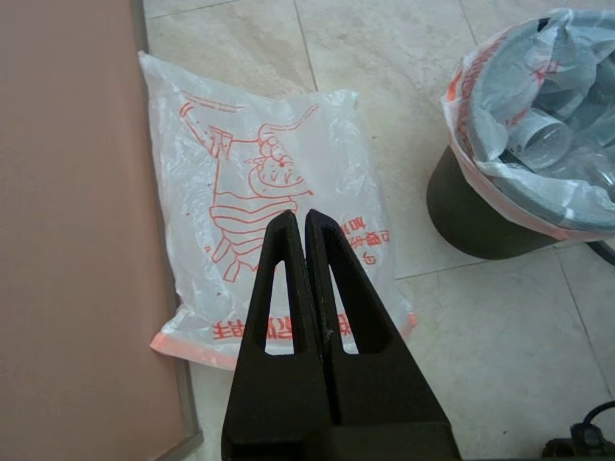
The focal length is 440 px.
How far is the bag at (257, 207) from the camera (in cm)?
65.7
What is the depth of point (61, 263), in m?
0.398
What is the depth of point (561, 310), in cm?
67.1
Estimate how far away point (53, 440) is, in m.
0.349
